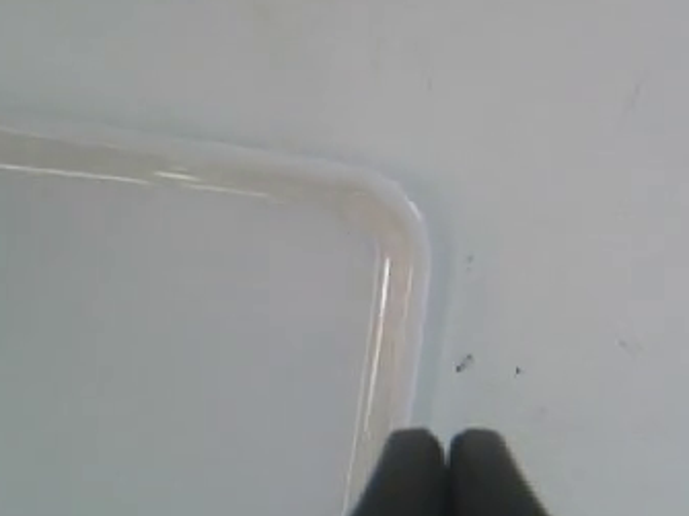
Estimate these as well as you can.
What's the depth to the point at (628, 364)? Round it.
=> About 35 cm from the camera.
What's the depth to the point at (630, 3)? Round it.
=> About 35 cm from the camera.
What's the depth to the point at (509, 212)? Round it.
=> About 35 cm from the camera.
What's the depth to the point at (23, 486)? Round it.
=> About 36 cm from the camera.
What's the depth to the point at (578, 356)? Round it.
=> About 35 cm from the camera.
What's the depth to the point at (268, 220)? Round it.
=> About 36 cm from the camera.
